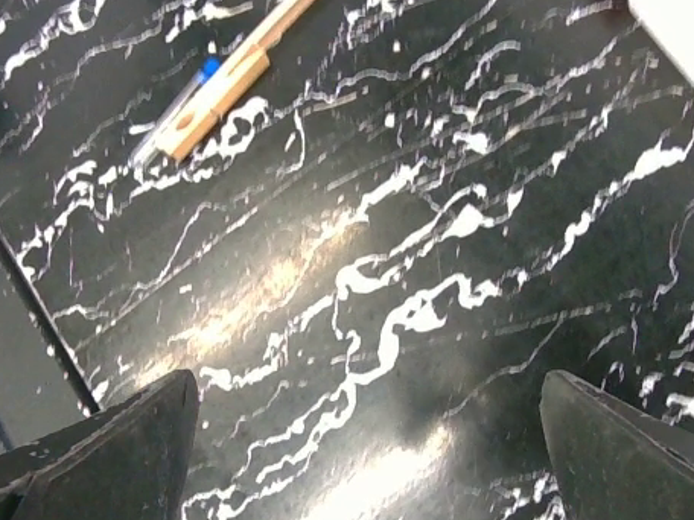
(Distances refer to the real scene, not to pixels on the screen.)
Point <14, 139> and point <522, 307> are 15 inches apart.
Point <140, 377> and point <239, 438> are 3 inches apart.
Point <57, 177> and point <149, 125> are 3 inches apart.
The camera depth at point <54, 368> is 15 inches.
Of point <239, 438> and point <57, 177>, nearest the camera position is point <239, 438>.
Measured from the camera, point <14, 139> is 17 inches away.
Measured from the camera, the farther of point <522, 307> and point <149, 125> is point <149, 125>.
